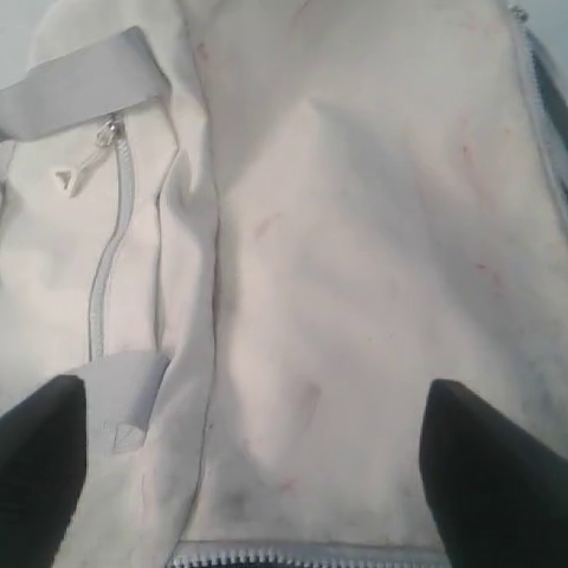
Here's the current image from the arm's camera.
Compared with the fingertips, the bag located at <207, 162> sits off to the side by 2.7 cm to the left.
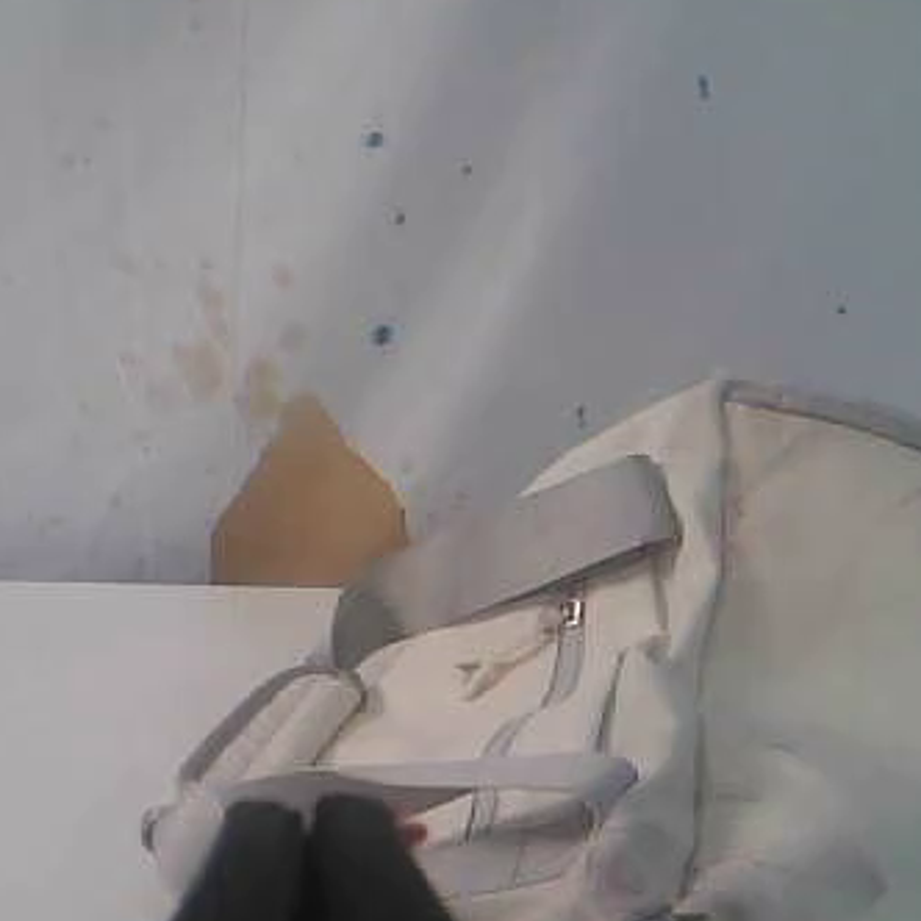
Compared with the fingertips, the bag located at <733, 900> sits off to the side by 10.5 cm to the right.
